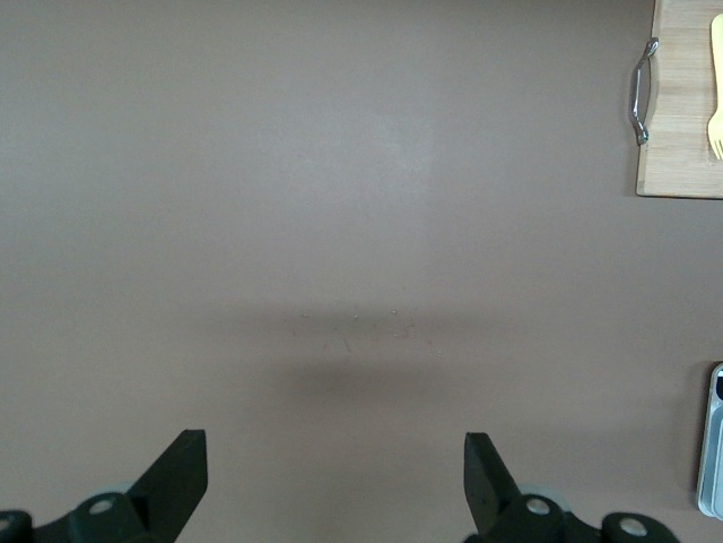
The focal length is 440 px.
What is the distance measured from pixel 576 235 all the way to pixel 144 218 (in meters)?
0.531

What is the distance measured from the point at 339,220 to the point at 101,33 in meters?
0.353

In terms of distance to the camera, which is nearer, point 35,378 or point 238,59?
point 238,59

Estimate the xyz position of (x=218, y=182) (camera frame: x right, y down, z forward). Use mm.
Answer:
(-177, -113, 529)

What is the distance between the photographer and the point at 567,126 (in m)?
0.517

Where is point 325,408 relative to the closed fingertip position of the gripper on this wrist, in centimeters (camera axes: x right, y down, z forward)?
(-4.0, 10.8, 39.9)

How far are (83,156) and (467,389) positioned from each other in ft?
1.822

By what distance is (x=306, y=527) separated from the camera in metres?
0.585

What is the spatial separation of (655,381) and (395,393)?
0.333 meters

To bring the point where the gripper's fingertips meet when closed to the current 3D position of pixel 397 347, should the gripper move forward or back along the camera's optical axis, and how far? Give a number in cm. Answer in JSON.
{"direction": "forward", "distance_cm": 38.9}

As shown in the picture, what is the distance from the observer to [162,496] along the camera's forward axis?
11.8cm

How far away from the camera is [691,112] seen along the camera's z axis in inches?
19.92

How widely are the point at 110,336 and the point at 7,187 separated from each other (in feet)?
0.717

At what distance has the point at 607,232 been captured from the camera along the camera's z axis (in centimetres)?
53.2

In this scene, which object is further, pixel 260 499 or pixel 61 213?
pixel 260 499

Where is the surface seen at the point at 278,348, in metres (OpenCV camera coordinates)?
(-0.110, 0.092, 0.555)

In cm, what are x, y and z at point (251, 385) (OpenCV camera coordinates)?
(-14.6, 13.9, 56.1)

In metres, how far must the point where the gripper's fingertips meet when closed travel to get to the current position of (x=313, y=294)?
0.387

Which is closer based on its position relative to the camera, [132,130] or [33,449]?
[132,130]

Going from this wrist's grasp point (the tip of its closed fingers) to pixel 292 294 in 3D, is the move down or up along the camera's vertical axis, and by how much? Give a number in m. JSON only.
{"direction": "up", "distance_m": 0.040}

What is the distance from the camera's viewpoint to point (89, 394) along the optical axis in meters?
0.564

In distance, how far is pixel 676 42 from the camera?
19.57 inches

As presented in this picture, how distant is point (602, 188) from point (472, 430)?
34.2cm

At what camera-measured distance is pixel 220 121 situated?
0.520 m

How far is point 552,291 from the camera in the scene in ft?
1.779
